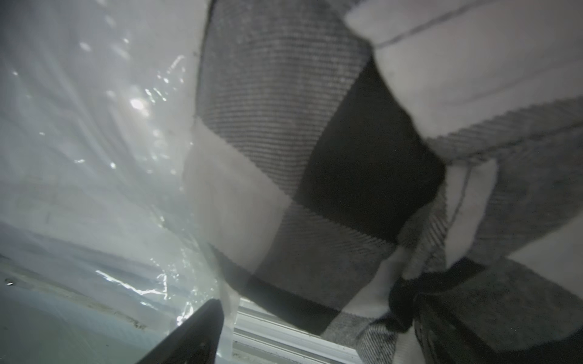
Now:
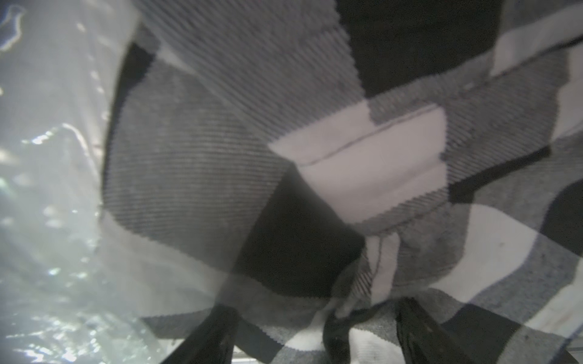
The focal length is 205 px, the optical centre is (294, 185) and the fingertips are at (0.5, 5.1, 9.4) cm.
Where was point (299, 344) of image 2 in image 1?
[357, 309]
